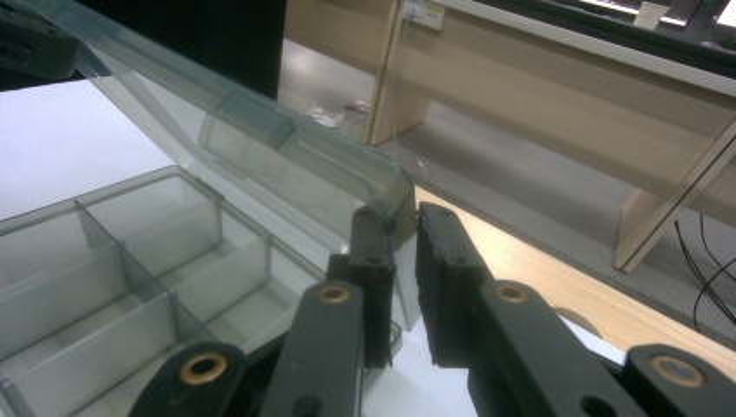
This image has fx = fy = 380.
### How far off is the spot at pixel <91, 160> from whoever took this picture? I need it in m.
0.316 metres

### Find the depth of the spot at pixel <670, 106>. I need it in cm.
118.7 centimetres

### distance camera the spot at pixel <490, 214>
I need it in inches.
63.3 inches

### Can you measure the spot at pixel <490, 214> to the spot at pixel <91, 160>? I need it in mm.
1497 millimetres

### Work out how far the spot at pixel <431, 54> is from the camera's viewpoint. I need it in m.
1.531 metres

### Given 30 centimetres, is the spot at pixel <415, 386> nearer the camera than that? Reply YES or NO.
YES

